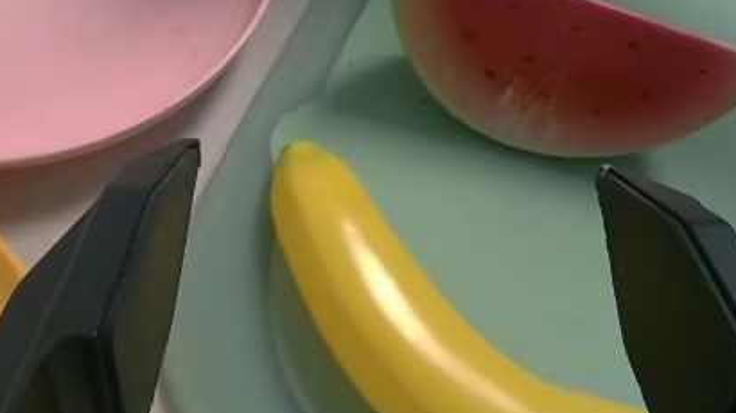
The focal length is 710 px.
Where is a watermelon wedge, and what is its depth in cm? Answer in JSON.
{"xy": [550, 70], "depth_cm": 24.5}
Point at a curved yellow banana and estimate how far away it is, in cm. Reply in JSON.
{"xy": [442, 385], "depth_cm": 19.4}
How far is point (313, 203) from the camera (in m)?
0.220
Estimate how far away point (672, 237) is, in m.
0.100
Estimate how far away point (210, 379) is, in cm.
21.9
